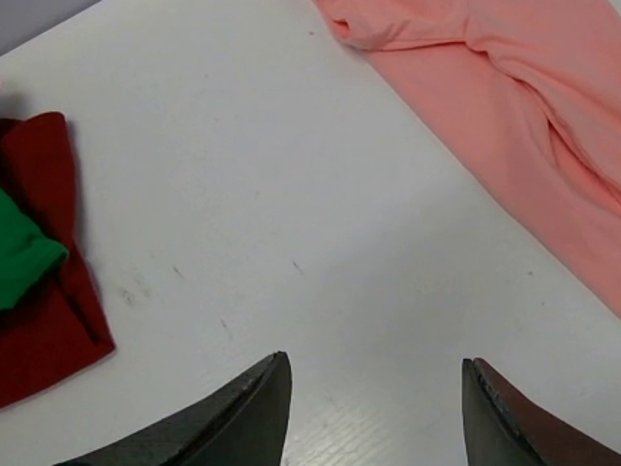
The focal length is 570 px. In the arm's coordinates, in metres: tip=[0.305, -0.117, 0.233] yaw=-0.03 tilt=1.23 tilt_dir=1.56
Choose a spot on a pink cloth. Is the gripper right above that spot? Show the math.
Pink cloth: pixel (503, 44)
Spot straight below the gripper: (408, 449)
Gap right in the image ~ 0.074 m
Gap up in the image ~ 0.305 m
Image right, in the arm's axes = (cos(yaw), sin(yaw)) = (cos(-0.03), sin(-0.03)) = (1.000, -0.030)
Image up, in the arm's axes = (-sin(yaw), cos(yaw)) = (0.030, 1.000)
Move = gap right * image right + gap up * image up = 0.074 * (1.000, -0.030) + 0.305 * (0.030, 1.000) = (0.083, 0.303) m
New position = tip + move = (0.305, -0.117) + (0.083, 0.303) = (0.388, 0.186) m
Length of the move = sqrt(0.083**2 + 0.303**2) = 0.314 m
Lined up (within 0.02 m)? 0.314 >= 0.02, so no
